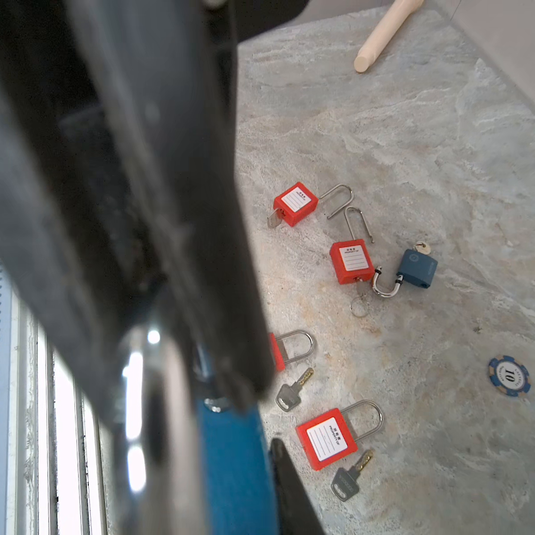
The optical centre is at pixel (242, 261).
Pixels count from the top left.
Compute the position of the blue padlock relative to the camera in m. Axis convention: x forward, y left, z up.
0.059, 0.000, -0.033
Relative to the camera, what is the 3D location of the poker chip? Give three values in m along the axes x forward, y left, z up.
0.321, -0.299, -0.087
